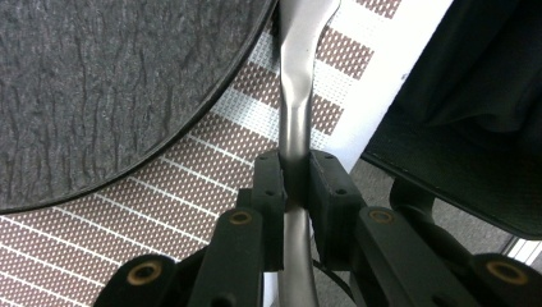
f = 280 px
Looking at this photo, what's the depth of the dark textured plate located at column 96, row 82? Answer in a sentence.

The scene depth at the dark textured plate located at column 96, row 82 is 8.7 cm.

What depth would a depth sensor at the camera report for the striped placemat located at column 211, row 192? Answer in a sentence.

From the viewpoint of this photo, the striped placemat located at column 211, row 192 is 11.0 cm away.

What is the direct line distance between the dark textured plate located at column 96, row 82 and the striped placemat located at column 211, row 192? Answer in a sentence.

Measured point to point, the dark textured plate located at column 96, row 82 and the striped placemat located at column 211, row 192 are 5.4 cm apart.

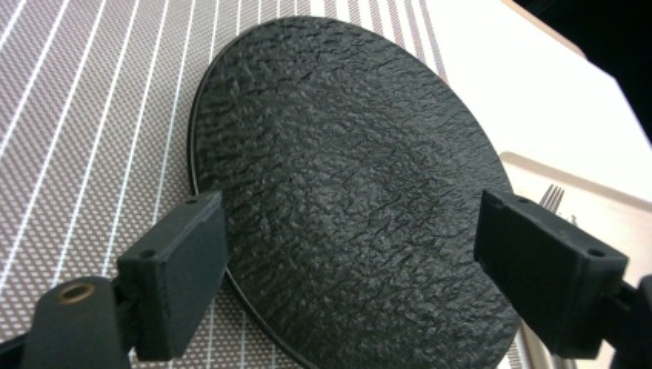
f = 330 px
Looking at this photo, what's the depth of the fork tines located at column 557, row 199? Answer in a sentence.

The scene depth at the fork tines located at column 557, row 199 is 30.9 cm.

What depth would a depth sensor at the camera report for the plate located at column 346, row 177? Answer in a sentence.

From the viewpoint of this photo, the plate located at column 346, row 177 is 17.7 cm away.

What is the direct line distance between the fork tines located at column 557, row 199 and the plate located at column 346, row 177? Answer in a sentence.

Measured point to point, the fork tines located at column 557, row 199 and the plate located at column 346, row 177 are 24.5 cm apart.

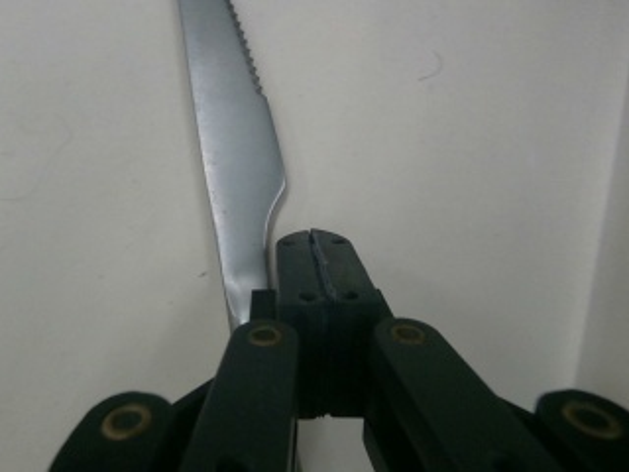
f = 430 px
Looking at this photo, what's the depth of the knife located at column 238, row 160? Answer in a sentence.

The scene depth at the knife located at column 238, row 160 is 11.8 cm.

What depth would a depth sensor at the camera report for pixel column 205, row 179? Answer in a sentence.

From the viewpoint of this photo, pixel column 205, row 179 is 11.5 cm away.

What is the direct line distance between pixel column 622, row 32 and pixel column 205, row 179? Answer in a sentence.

Measured point to point, pixel column 622, row 32 and pixel column 205, row 179 are 14.4 cm apart.

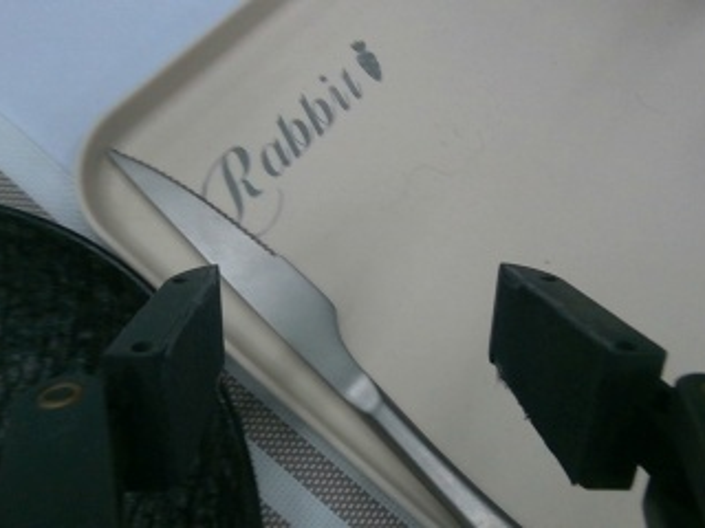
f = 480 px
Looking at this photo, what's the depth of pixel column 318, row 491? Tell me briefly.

The scene depth at pixel column 318, row 491 is 15.1 cm.

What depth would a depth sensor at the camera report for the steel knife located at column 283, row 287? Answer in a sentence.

From the viewpoint of this photo, the steel knife located at column 283, row 287 is 16.6 cm away.

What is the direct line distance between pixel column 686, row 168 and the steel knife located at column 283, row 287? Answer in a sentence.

Measured point to point, pixel column 686, row 168 and the steel knife located at column 283, row 287 are 18.1 cm apart.

